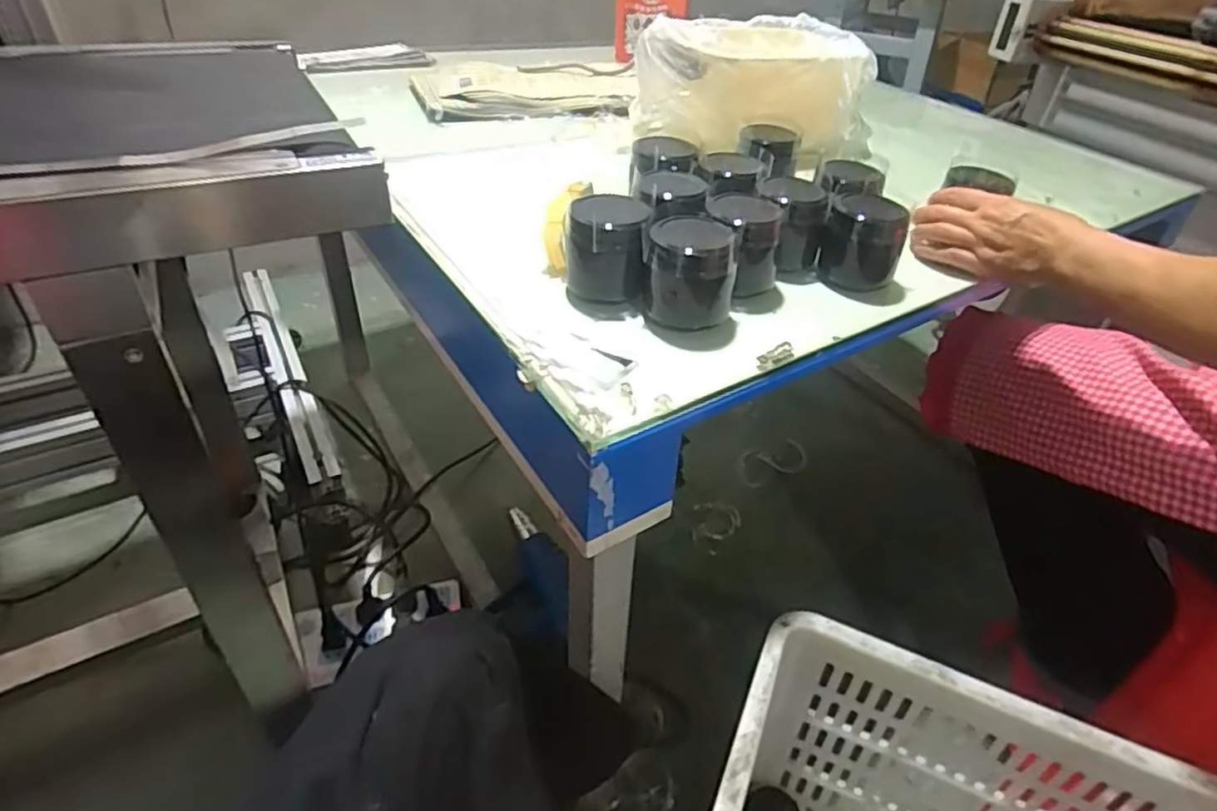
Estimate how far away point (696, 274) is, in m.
0.470
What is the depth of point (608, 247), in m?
0.487
